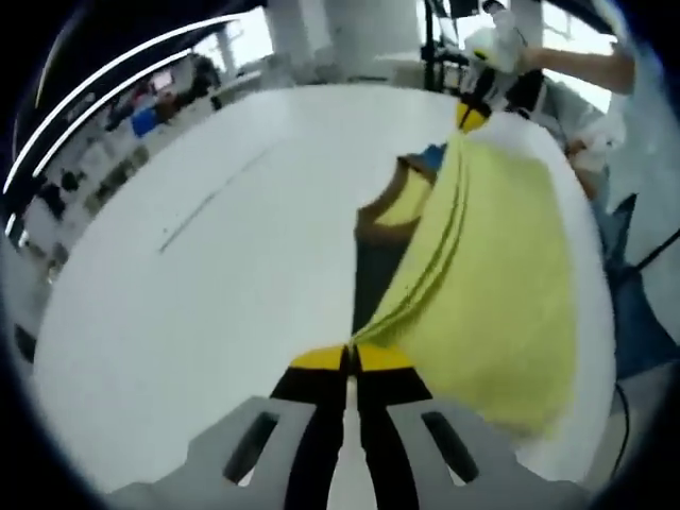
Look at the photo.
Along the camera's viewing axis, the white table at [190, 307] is 17.4 centimetres out.
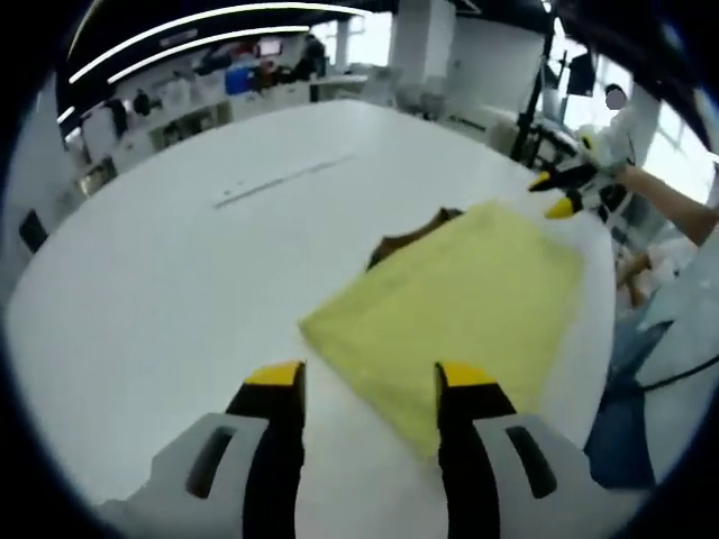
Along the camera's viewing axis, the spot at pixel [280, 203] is 32.4 centimetres out.
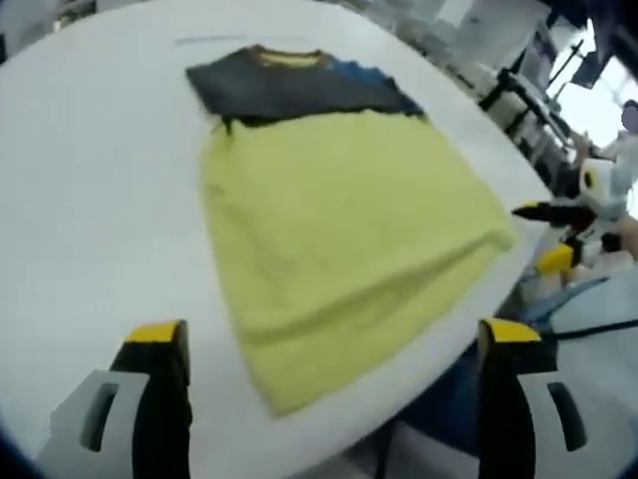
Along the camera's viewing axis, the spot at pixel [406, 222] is 22.8 centimetres out.
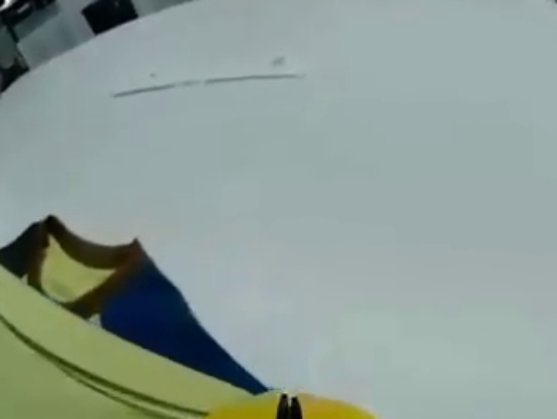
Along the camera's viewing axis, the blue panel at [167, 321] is 16.7 centimetres out.
